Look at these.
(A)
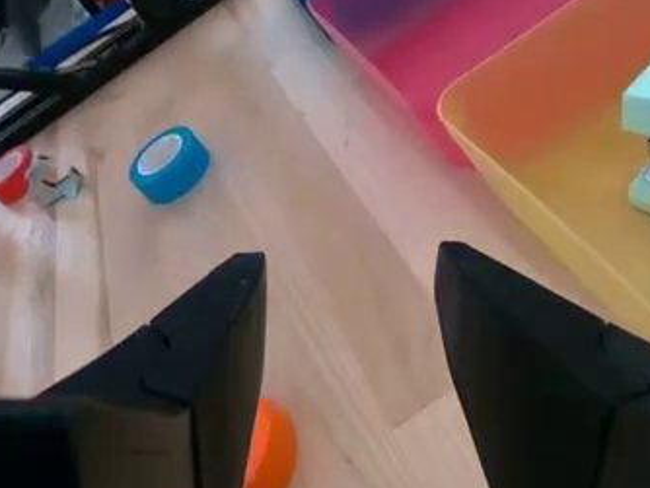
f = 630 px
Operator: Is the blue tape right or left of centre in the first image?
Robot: left
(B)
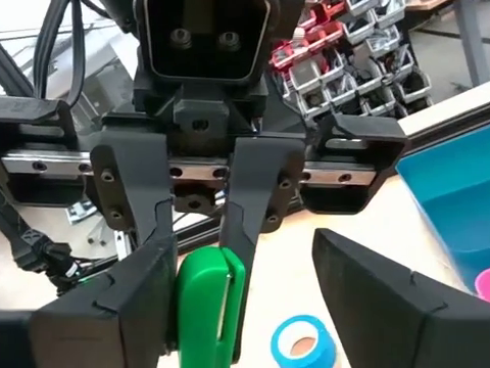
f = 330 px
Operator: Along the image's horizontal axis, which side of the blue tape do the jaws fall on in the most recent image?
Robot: left
